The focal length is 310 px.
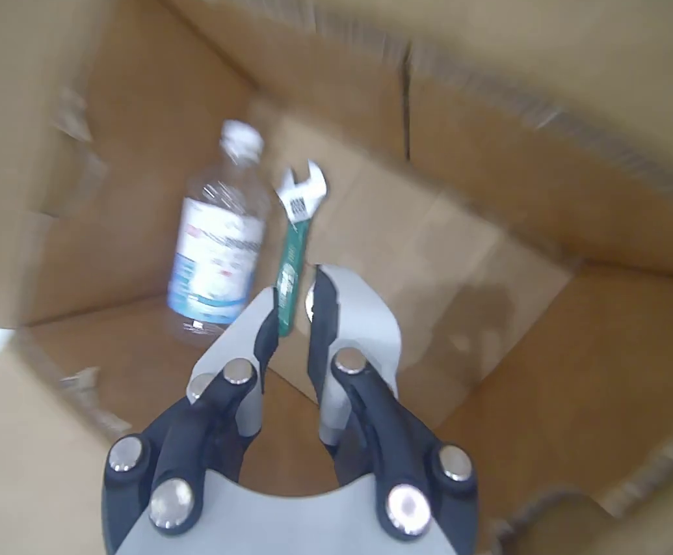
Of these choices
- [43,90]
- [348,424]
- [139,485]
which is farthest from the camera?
[43,90]

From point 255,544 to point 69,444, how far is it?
0.177 metres

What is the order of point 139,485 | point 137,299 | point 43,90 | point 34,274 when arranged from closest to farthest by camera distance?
point 139,485, point 43,90, point 34,274, point 137,299

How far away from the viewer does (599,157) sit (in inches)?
3.90

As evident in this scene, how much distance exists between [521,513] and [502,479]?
2.5 cm

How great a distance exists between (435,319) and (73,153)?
0.265 meters

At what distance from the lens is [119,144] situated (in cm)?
17.7

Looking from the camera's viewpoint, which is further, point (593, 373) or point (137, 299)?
point (137, 299)

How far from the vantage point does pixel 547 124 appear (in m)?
0.099

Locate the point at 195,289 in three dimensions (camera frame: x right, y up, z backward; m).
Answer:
(-0.111, -0.009, -0.232)

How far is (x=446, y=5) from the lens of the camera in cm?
8.3

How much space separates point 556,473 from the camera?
13.6cm

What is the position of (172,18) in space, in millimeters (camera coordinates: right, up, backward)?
(-91, 146, -162)

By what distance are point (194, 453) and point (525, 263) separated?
0.244 m

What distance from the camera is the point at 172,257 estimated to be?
0.280 m

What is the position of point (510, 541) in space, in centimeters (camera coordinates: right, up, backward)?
(7.5, -11.3, -13.0)

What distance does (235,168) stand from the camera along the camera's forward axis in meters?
0.238

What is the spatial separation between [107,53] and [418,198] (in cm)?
21.2

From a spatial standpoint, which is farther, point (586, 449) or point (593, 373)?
point (593, 373)

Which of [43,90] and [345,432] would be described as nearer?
[345,432]

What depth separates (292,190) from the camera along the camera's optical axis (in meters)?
0.259

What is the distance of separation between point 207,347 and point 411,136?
0.233 m

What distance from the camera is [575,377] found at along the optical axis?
0.164 meters
